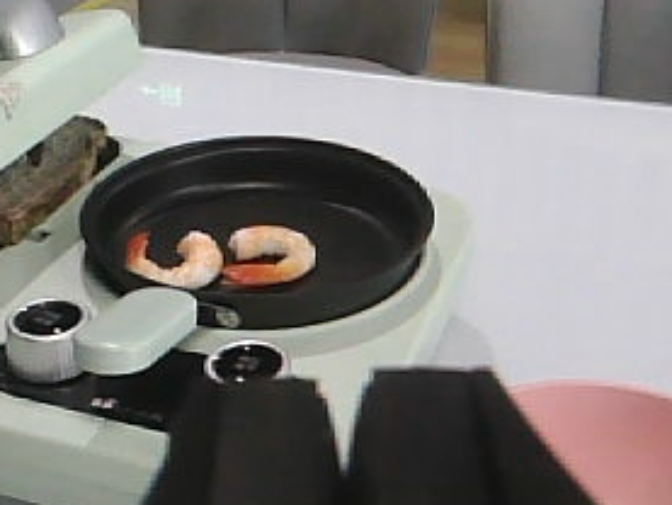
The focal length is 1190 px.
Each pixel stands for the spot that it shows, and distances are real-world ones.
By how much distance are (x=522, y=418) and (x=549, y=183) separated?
685 millimetres

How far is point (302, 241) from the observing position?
560mm

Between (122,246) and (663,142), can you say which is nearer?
(122,246)

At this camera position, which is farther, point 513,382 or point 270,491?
point 513,382

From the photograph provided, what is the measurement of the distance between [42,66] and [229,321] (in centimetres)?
15.6

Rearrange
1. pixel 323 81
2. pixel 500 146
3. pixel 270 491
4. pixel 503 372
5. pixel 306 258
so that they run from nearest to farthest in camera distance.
pixel 270 491 → pixel 306 258 → pixel 503 372 → pixel 500 146 → pixel 323 81

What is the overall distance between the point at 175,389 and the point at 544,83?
36.26 inches

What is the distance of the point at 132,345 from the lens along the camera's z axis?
0.416 meters

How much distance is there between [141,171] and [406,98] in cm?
34.8

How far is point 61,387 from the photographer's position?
458 millimetres

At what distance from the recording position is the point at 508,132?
845 mm

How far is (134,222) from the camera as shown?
0.580 meters

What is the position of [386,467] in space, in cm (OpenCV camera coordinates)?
(0.4, 1.7, 9.7)

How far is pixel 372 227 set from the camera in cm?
58.9

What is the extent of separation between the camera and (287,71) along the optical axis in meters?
0.945

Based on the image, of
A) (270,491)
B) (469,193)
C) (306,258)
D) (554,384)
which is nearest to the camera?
(270,491)

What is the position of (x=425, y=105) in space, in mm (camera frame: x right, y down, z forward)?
(67, -110, 888)

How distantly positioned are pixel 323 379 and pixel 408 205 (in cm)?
13.3

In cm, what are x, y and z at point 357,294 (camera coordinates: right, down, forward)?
(0.9, 1.8, 50.2)

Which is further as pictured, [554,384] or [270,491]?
[554,384]

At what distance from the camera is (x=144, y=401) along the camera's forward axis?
45.3 centimetres

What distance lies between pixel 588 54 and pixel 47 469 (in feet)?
3.269

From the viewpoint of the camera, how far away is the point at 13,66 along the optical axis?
0.543 metres
